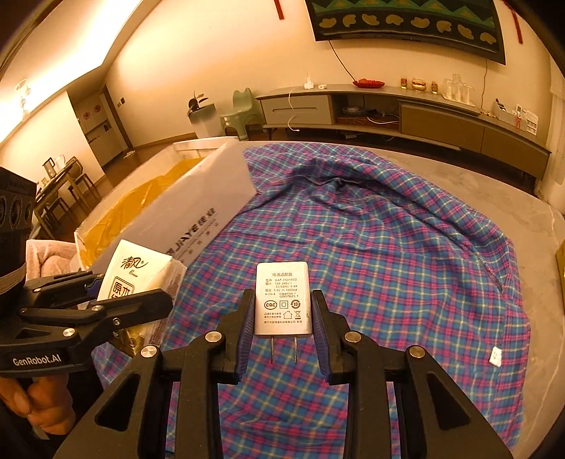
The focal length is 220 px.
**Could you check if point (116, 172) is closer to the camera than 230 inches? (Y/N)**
Y.

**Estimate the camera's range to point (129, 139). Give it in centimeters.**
393.8

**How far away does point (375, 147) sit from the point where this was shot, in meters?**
1.383

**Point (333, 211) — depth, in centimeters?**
32.1

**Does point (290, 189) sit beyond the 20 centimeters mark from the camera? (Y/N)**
Y.

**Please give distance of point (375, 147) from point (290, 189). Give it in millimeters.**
1338

